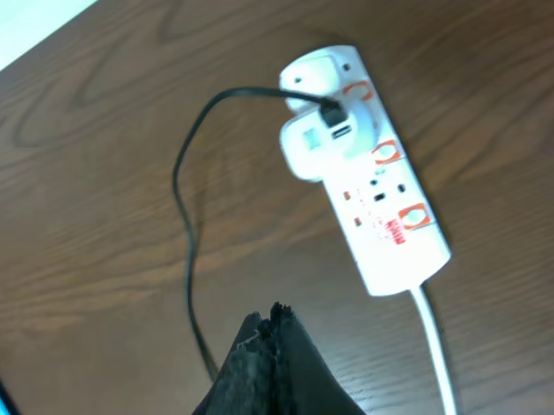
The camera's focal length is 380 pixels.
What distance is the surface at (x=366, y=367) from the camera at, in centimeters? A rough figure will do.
31 cm, roughly.
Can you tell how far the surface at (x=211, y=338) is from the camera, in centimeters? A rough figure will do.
It's roughly 35 cm from the lens.
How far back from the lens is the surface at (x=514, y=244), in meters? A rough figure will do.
Around 0.28 m.
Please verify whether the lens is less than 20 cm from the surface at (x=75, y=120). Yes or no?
no
